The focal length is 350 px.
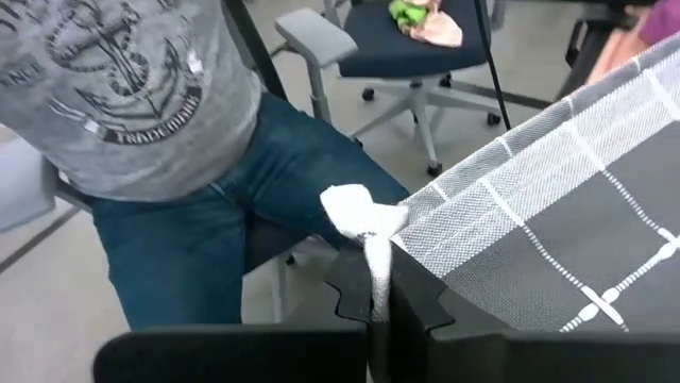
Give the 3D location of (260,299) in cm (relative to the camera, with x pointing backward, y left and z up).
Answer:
(-120.9, 28.1, -37.5)

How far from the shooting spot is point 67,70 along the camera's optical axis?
1.373 ft

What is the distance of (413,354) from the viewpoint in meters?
0.067

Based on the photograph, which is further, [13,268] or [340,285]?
[13,268]

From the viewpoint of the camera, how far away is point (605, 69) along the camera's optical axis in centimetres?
39.8

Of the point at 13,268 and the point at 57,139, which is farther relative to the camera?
the point at 13,268

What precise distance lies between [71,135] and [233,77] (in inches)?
10.44

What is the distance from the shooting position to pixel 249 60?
77.8 centimetres

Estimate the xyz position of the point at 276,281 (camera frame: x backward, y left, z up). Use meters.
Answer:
(-1.127, 0.210, -0.290)

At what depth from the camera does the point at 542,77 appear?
5.629ft

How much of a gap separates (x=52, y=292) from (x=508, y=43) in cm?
258.2

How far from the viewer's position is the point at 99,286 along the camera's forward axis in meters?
1.423

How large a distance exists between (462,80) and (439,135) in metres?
0.436

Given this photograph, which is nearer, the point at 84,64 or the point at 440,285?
the point at 440,285

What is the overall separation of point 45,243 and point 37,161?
1.435 meters

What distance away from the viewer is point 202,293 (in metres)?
0.615

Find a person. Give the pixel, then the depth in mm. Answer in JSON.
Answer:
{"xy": [182, 117], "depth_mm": 546}

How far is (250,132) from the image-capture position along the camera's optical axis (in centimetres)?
68.5
